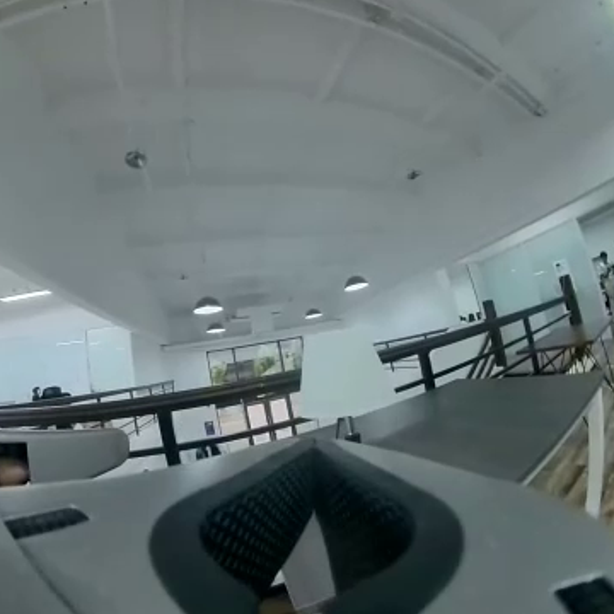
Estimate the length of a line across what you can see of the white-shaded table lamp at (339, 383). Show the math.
Real size ≈ 19.0 cm
Endpoints: (302, 380), (392, 388)
Size in the image = √((392 - 302)² + (388 - 380)²) = 90 px
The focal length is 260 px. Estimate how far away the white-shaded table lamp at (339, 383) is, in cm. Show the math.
Depth = focal length × real size / size in the image = 260 × 19.0 / 90 = 54.9 cm
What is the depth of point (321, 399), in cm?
49.0
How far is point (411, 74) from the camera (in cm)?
210.4
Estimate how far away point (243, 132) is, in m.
2.569
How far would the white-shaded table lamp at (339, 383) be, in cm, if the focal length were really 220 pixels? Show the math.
Depth = focal length × real size / size in the image = 220 × 19.0 / 90 = 46.4 cm
